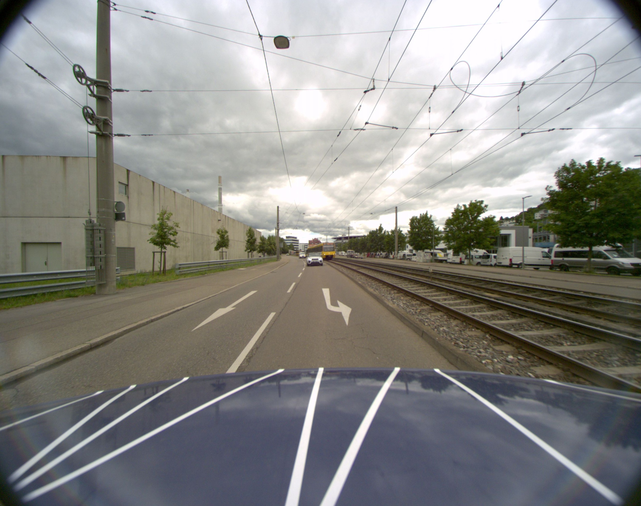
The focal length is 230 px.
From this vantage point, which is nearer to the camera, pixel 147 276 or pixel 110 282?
pixel 110 282

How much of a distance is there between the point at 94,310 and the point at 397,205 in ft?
155

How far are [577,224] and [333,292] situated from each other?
17493 millimetres

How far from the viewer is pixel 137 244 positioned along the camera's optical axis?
16494 millimetres

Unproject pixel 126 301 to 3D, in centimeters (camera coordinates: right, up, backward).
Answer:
(-676, -160, -779)

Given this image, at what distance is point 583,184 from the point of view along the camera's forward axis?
14.9m

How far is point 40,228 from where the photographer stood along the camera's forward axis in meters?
13.5

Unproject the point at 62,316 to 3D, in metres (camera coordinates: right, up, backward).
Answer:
(-6.95, -1.64, -6.03)

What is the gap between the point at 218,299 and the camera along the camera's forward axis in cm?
876

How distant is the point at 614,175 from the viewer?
13.9 metres

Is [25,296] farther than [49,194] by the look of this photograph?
No

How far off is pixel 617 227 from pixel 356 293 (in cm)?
1995

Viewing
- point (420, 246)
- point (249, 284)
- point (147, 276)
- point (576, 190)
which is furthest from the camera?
point (420, 246)

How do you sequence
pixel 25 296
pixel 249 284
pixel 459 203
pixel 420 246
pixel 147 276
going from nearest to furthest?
1. pixel 25 296
2. pixel 249 284
3. pixel 147 276
4. pixel 459 203
5. pixel 420 246

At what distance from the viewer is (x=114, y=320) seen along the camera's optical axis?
583cm

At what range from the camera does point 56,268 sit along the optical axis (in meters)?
13.8

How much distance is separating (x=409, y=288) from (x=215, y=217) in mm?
28209

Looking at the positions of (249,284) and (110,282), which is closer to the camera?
(110,282)

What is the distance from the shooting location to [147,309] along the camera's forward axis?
6.99m

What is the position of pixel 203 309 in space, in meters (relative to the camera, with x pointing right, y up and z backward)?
(-3.81, -1.75, -7.29)

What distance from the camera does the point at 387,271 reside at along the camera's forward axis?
16.6 metres

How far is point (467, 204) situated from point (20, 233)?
39.6 metres

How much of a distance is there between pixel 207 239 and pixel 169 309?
75.8 feet
